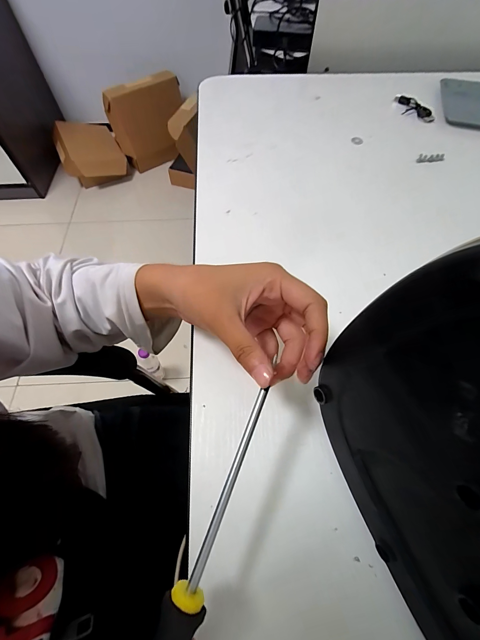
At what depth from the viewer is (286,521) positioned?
0.195 m

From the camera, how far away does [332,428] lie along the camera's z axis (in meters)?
0.200

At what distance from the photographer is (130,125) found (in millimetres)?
1390

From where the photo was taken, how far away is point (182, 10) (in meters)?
1.108

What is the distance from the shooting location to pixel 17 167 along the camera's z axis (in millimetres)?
1283

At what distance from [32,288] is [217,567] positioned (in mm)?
280

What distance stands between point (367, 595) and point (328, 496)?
55 mm

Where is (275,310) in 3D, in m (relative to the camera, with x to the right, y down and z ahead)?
(0.026, -0.006, 0.214)

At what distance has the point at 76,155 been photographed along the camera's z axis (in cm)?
131.4

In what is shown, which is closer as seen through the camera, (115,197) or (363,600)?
(363,600)

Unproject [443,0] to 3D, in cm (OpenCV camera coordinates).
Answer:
(32.7, -51.3, 47.9)

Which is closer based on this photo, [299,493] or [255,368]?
[255,368]

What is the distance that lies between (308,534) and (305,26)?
2.485 feet

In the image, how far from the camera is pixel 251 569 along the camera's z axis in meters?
0.180

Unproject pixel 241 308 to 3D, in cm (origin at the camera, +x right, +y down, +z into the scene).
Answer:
(0.1, -0.7, 19.7)

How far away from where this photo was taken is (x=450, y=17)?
19.66 inches

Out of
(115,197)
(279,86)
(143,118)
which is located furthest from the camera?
(115,197)

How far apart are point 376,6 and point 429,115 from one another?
22.0cm

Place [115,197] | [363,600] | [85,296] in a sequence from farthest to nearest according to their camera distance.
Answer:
[115,197] > [85,296] > [363,600]

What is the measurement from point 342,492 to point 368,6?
70.5cm

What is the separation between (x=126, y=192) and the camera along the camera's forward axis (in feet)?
4.954

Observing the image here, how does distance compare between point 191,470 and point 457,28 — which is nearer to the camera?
point 191,470

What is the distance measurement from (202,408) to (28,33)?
221.7cm
